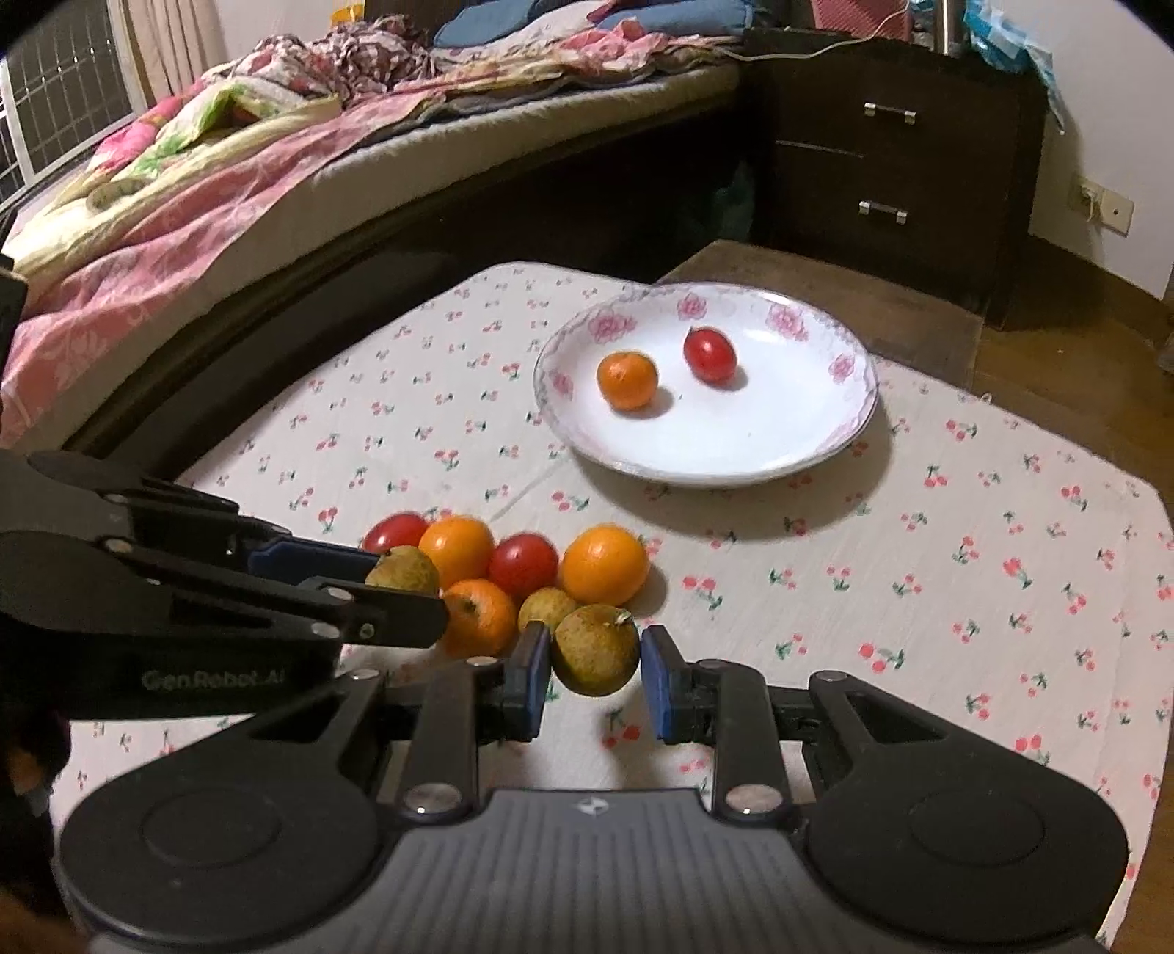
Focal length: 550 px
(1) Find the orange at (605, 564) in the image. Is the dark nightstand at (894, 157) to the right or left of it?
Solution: right
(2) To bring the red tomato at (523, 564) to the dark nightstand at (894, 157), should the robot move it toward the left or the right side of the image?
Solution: right
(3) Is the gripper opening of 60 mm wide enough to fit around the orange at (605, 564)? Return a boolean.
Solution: true
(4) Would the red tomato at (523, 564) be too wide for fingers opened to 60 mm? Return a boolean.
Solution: false
